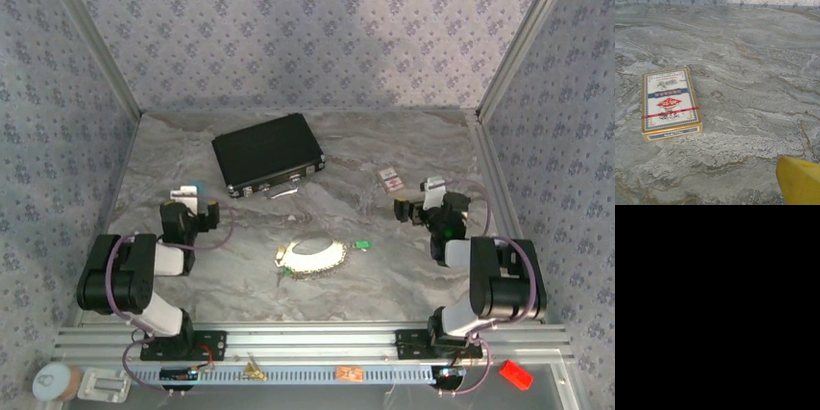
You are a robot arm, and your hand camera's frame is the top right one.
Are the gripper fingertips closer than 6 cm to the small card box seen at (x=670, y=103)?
No
